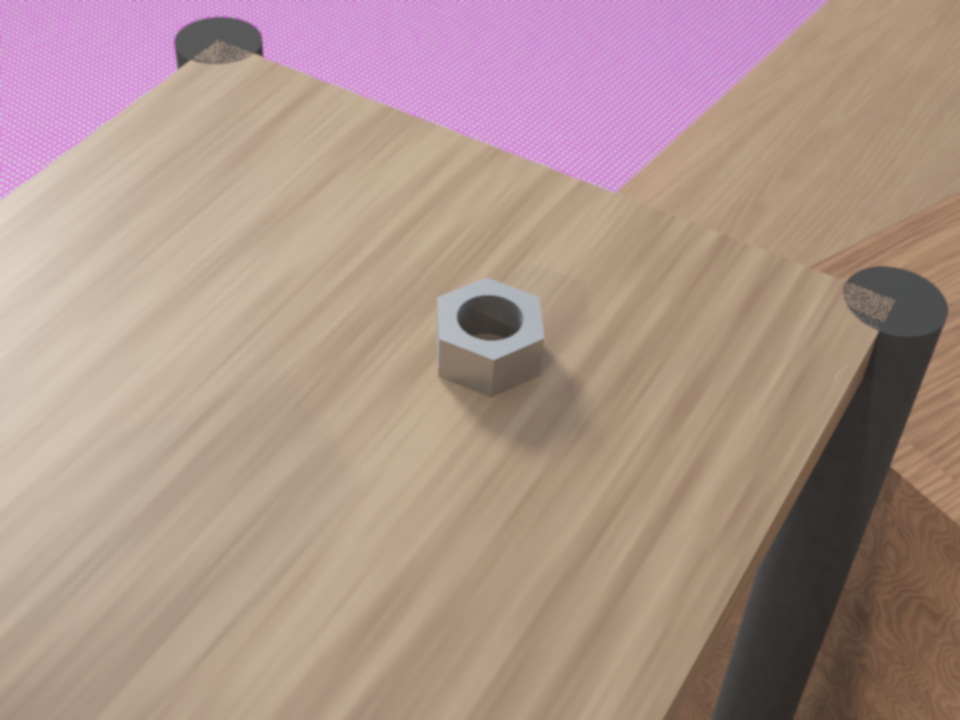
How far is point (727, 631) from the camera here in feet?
1.451

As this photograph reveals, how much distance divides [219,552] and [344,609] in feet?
0.078

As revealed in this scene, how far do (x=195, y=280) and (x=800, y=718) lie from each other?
9.61 inches

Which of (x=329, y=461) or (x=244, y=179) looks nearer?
(x=329, y=461)

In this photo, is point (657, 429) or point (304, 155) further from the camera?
point (304, 155)

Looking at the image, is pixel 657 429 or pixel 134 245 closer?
pixel 657 429

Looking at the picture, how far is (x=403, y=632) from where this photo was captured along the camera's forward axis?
0.226 m

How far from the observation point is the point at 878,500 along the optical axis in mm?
356

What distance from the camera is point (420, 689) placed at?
0.219 meters

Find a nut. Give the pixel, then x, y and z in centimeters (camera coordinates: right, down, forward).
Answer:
(489, 317), at (0.2, -0.8, 27.2)

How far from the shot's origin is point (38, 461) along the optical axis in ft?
0.811

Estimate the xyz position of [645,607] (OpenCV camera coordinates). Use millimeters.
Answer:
(27, 40, 231)

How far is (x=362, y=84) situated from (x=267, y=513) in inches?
89.58

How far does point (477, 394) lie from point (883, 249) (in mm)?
188

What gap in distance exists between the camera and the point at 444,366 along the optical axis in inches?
10.35

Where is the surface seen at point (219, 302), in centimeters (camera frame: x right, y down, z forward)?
(-5.1, -1.1, 27.8)

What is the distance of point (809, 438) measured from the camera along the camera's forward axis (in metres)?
0.259

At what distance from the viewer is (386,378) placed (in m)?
0.265
